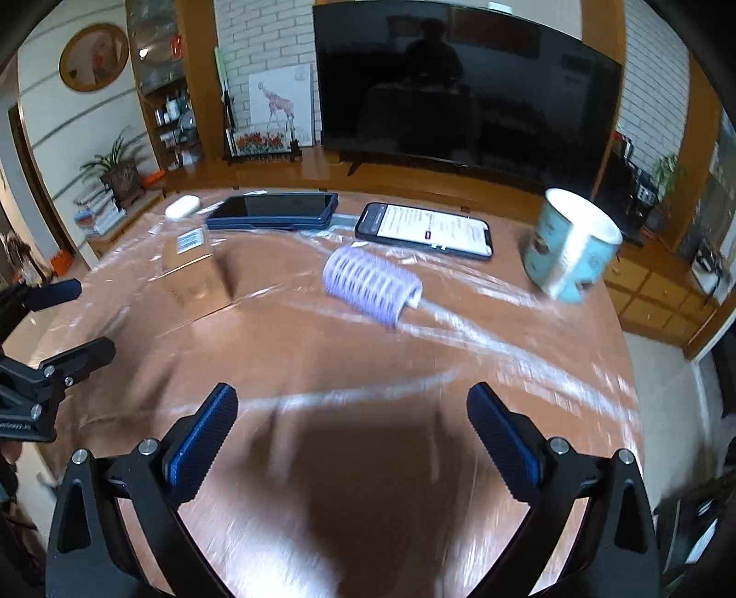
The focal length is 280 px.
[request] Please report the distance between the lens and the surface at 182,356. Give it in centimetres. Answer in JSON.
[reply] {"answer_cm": 20.4}
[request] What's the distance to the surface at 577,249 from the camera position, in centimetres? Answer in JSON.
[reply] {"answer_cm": 17.4}
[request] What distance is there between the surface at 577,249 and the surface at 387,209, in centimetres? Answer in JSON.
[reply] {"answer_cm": 20.9}
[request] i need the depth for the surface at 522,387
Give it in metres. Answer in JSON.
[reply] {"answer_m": 0.174}
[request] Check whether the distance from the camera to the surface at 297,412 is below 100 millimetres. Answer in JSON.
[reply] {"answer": false}
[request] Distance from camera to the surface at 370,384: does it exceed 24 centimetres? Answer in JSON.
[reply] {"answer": false}
